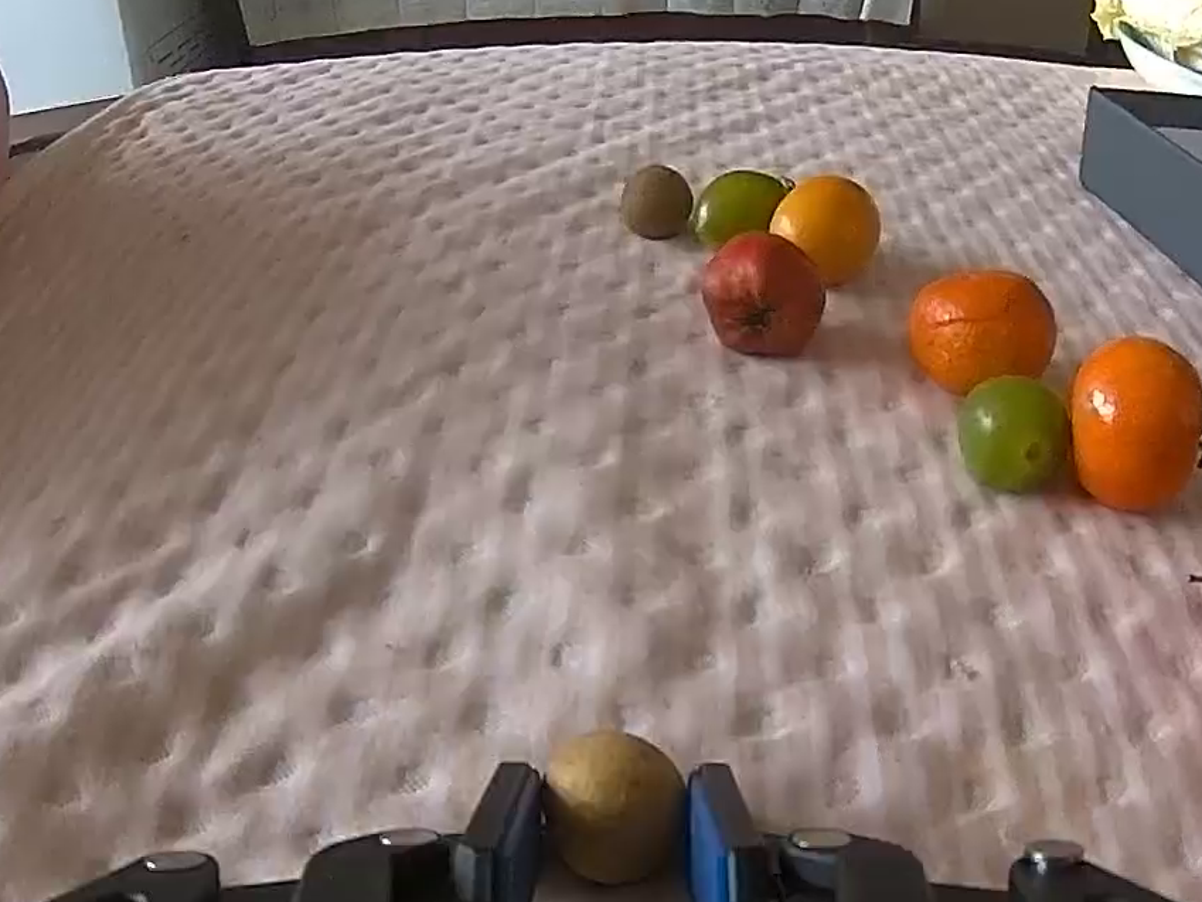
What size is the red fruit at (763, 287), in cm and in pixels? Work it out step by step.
True span ≈ 3.3 cm
Opposite edges: (763, 232), (763, 354)
Span in pixels = 354 − 232 = 122 px
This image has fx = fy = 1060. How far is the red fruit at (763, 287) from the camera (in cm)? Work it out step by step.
Distance = focal length × true span / span in pixels = 1060 × 3.3 / 122 = 28.7 cm
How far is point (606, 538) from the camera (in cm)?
22.7
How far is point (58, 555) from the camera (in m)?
0.224
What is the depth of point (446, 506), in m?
0.237
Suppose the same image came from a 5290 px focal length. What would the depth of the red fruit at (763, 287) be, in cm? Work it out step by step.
Distance = focal length × true span / span in pixels = 5290 × 3.3 / 122 = 143.1 cm
